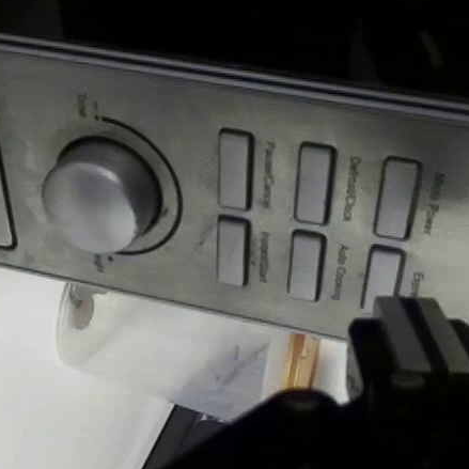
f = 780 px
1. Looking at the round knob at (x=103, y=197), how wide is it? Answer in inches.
1.2 inches
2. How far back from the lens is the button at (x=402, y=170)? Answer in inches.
7.5 inches
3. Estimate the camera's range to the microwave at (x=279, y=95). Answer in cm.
19.0 centimeters
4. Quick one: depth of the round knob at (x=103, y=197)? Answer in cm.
21.6 centimeters
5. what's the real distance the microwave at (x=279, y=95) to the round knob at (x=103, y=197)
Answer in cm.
5.9 centimeters
